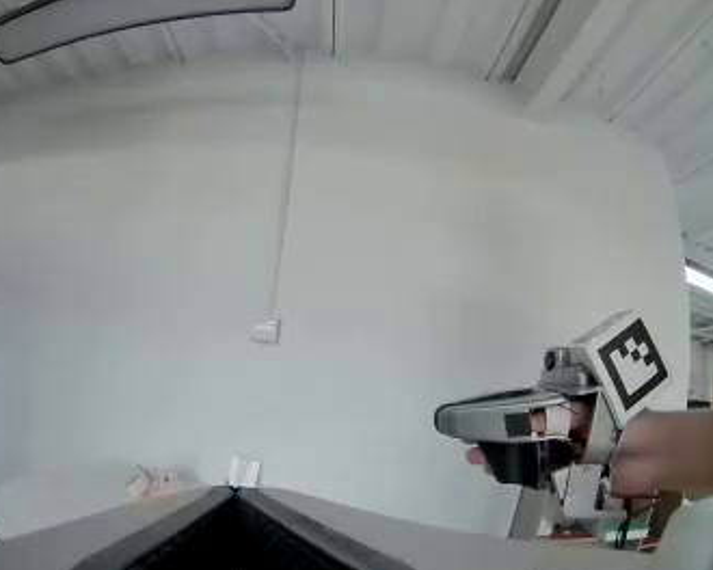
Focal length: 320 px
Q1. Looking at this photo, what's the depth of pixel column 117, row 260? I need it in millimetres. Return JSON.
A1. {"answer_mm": 1068}

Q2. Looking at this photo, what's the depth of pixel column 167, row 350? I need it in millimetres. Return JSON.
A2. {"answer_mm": 1018}

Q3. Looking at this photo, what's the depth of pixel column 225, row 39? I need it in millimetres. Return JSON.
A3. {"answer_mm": 1292}

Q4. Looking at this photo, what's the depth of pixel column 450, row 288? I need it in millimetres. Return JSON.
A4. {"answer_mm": 1222}

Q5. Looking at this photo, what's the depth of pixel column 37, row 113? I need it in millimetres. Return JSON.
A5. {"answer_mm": 1194}

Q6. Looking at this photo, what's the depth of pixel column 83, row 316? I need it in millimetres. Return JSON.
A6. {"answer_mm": 989}

